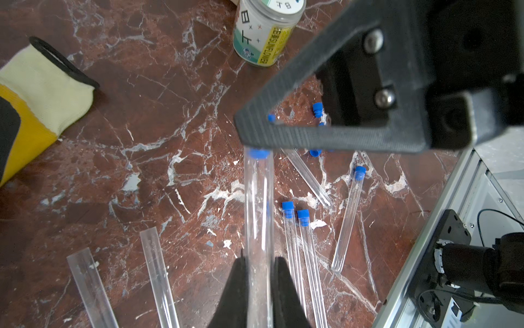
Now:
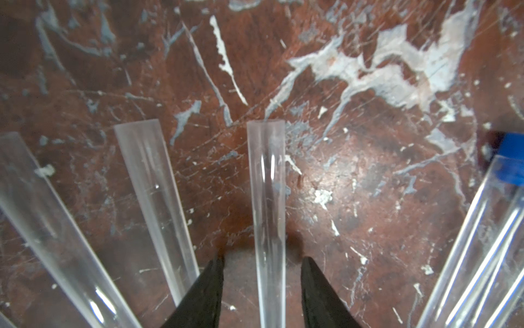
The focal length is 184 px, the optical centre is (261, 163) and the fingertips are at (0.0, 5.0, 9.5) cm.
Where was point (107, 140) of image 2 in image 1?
[129, 242]
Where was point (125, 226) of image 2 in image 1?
[131, 287]
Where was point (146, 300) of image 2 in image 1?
out of view
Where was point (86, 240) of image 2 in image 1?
[109, 302]
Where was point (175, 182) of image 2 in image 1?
[161, 253]
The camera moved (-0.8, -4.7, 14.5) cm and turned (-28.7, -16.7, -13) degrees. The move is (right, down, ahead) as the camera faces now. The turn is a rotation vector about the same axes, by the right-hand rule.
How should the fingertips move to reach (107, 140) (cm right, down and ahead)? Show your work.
Same point in image 1: (129, 242)
Lens distortion: small
Corrected for the turn = (129, 242) rotated by (28.7, 16.7, 13) degrees = (200, 121)
Disparity in x = 200 - 107 = 93 px
Pixels from centre = 200 - 261 = -61 px
Depth = (focal length * move right - pixels from centre * move ahead) / disparity = (184 * (-0.8) - (-61) * 14.5) / 93 = (-147.2 - (-884.5)) / 93 = 737.3 / 93 = 7.9 cm
Right of the camera = (x - centre x) * depth / focal length = (107 - 261) * 7.9 / 184 = -6.6 cm
Down from the camera = (y - centre y) * depth / focal length = (140 - 163) * 7.9 / 184 = -1.0 cm
From the fingertips = (right, down, depth) - fingertips = (-6.6, -1.0, 7.9) - (0.0, 5.0, 9.5) = (-6.6, -6.0, -1.6) cm
If I closed now, would that point be between the fingertips? no
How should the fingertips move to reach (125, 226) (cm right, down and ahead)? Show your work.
Same point in image 1: (131, 287)
Lens distortion: small
Corrected for the turn = (131, 287) rotated by (28.7, 16.7, 13) degrees = (202, 154)
Disparity in x = 202 - 125 = 77 px
Pixels from centre = 202 - 261 = -59 px
Depth = (focal length * move right - pixels from centre * move ahead) / disparity = (184 * (-0.8) - (-59) * 14.5) / 77 = (-147.2 - (-855.5)) / 77 = 708.3 / 77 = 9.2 cm
Right of the camera: about -6.8 cm
Down from the camera: about 3.0 cm
From the fingertips = (right, down, depth) - fingertips = (-6.8, 3.0, 9.2) - (0.0, 5.0, 9.5) = (-6.8, -2.0, -0.3) cm
If I closed now, would that point be between the fingertips? no
